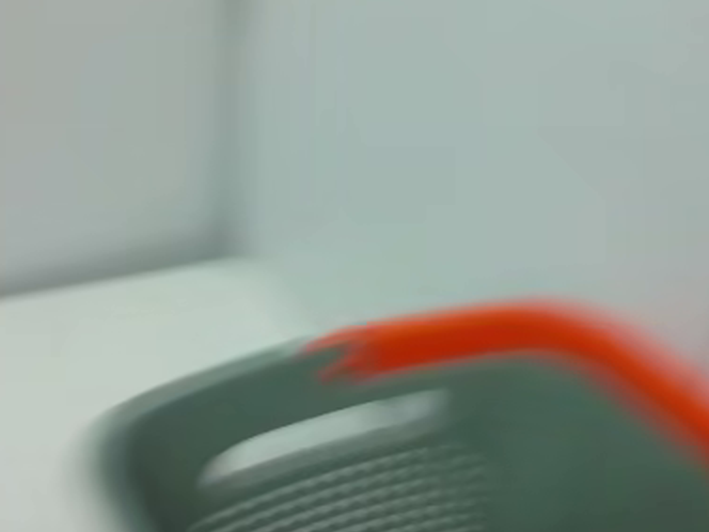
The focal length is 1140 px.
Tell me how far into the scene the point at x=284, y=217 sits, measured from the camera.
Approx. 32 inches.

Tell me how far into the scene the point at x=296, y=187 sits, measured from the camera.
Approx. 31 inches.

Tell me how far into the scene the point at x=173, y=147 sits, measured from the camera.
Approx. 31 inches.

